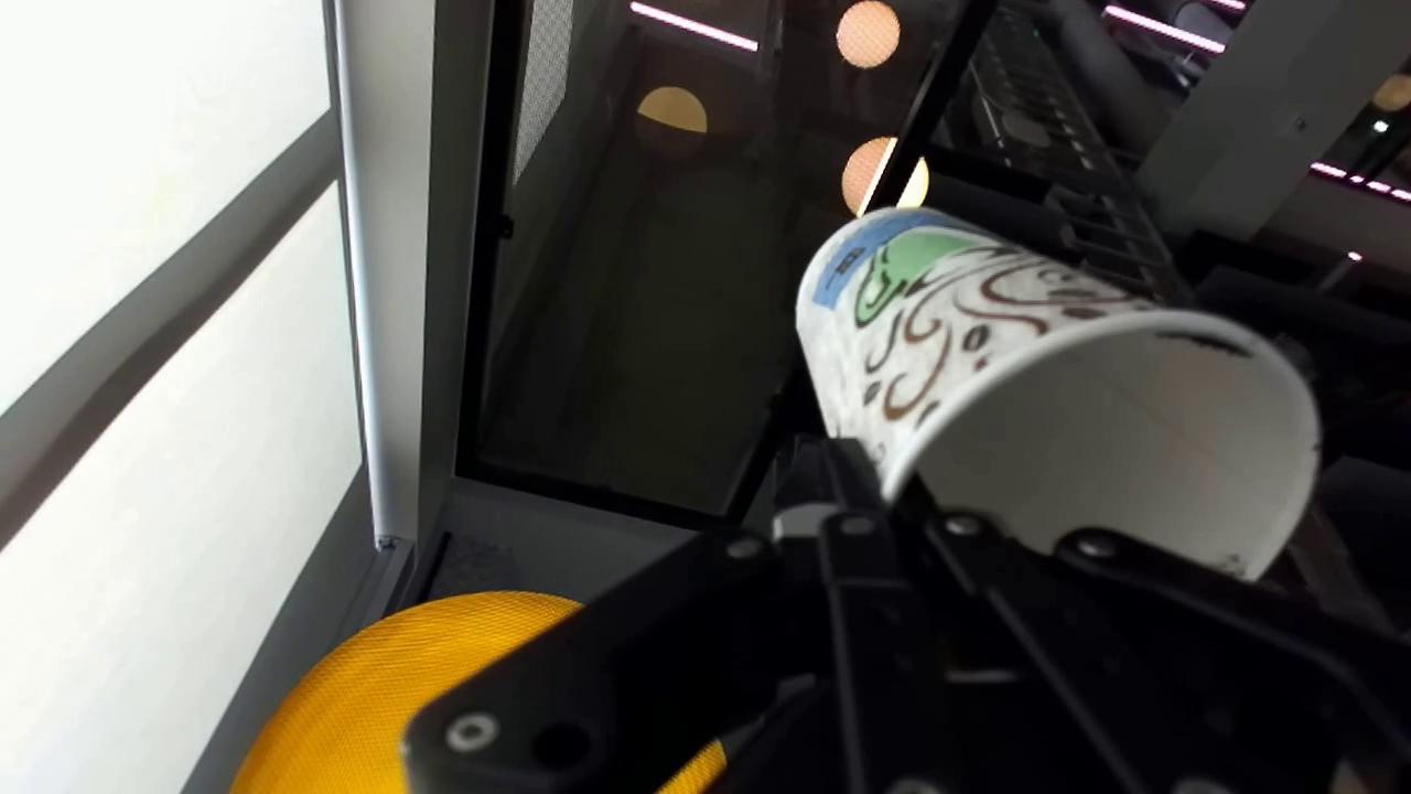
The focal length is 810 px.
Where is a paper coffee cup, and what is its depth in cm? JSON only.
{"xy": [1080, 406], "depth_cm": 20.2}
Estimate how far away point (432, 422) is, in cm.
139.3
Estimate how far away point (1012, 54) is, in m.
4.470
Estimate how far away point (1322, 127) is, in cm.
318.6
